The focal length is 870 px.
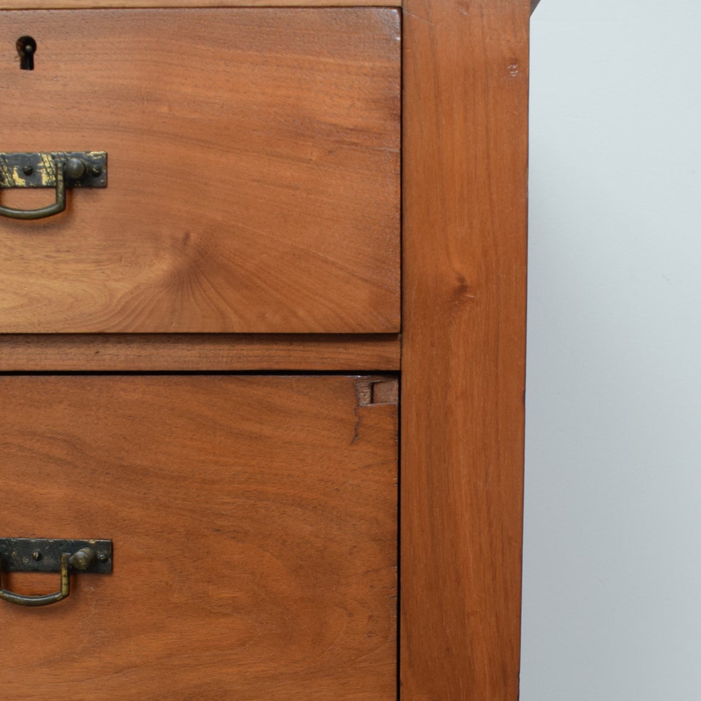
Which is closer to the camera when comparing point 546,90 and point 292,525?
point 292,525

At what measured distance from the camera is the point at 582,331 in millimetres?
1138

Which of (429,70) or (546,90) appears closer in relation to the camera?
(429,70)

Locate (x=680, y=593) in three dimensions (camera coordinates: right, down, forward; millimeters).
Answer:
(445, 327, 1176)

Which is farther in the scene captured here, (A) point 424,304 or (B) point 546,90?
(B) point 546,90

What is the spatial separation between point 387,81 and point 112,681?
17.9 inches

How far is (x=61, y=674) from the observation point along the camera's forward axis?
0.61m

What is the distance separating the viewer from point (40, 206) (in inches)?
22.9

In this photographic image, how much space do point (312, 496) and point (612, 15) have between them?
797 mm

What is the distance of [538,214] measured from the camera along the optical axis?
113cm

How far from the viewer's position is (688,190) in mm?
1104

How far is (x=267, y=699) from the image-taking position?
0.61 metres

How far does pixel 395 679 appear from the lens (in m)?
0.61

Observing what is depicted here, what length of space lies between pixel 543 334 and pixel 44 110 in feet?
2.44

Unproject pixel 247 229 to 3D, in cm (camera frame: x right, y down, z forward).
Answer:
(-7, -8, 57)

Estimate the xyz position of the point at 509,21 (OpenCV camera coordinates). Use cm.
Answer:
(10, -22, 57)

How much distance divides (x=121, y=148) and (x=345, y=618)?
36 centimetres

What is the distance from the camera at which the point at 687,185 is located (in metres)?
1.10

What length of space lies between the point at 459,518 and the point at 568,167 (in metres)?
0.66

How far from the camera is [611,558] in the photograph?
117 centimetres

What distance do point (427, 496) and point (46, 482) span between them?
26cm
